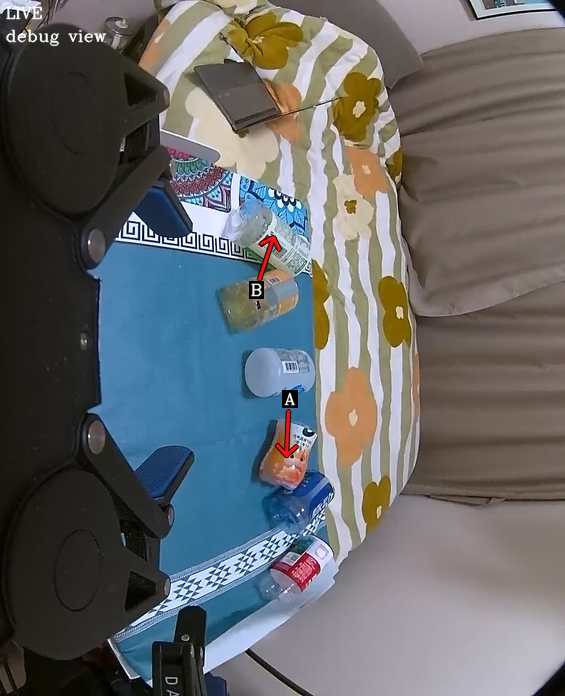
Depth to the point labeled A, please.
390 mm
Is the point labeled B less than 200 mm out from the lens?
no
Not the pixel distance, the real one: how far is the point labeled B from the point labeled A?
269 mm
